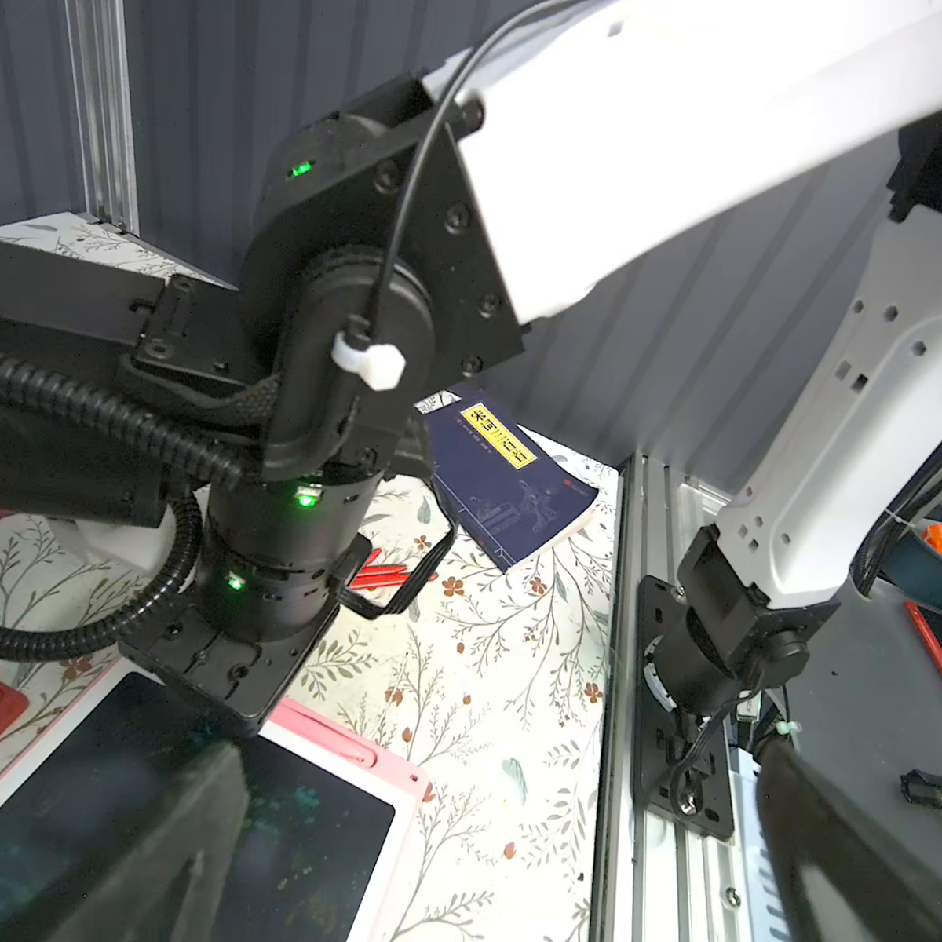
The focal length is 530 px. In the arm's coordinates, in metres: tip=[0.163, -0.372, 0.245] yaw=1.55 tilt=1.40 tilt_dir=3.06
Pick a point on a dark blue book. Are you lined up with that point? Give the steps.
Dark blue book: pixel (520, 502)
Spot straight below the gripper: below the picture
Gap right in the picture ≈ 0.094 m
Gap up in the picture ≈ 0.334 m
Picture right, in the arm's axes = (cos(yaw), sin(yaw)) = (cos(1.55), sin(1.55)) = (0.021, 1.000)
Picture up, in the arm's axes = (-sin(yaw), cos(yaw)) = (-1.000, 0.021)
Move = gap right × picture right + gap up × picture up = 0.094 × (0.021, 1.000) + 0.334 × (-1.000, 0.021) = (-0.332, 0.101) m
New position = tip + move = (0.163, -0.372) + (-0.332, 0.101) = (-0.169, -0.271) m
Length of the move = √((-0.332)² + 0.101²) = 0.347 m
Lined up (within 0.02 m)? 0.347 ≥ 0.02, so no
